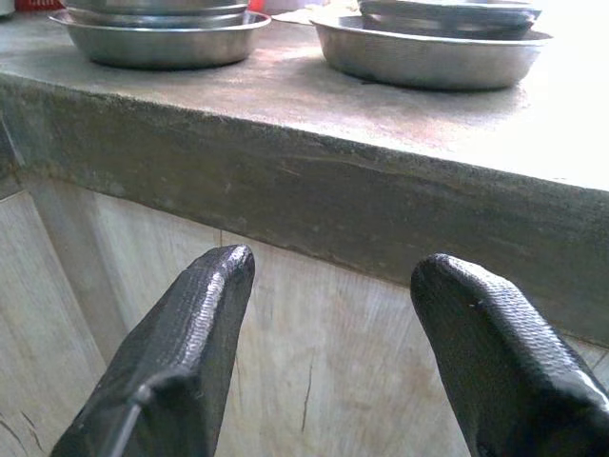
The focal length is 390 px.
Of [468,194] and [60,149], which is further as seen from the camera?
[60,149]

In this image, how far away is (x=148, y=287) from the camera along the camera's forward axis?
0.374 metres

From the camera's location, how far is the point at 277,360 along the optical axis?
34.9cm

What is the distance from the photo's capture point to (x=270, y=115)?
0.208 m

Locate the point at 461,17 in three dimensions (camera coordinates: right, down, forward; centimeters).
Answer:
(9.9, -13.7, 25.1)

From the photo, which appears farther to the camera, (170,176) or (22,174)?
(22,174)

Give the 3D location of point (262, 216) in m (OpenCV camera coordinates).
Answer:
(-0.028, -0.007, 0.229)

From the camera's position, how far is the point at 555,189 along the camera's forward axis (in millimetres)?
156

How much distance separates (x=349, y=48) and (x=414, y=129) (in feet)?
0.334

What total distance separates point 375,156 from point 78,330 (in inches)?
15.33

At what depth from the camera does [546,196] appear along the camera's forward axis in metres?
0.158

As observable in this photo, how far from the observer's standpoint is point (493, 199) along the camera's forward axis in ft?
0.549

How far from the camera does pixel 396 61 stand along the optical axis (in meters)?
0.251

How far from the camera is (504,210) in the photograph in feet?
0.551

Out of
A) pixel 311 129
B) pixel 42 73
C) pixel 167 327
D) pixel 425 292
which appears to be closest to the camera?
pixel 167 327

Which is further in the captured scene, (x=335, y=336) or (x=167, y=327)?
(x=335, y=336)

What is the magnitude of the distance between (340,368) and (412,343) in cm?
7.8

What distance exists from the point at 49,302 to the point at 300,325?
0.252 meters

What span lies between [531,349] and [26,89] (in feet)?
1.043

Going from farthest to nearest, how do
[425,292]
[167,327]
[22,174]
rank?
[22,174] → [425,292] → [167,327]

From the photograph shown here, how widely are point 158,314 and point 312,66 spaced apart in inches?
11.61

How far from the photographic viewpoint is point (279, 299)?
0.298 m

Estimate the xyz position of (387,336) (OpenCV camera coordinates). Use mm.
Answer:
(55, 77, 273)
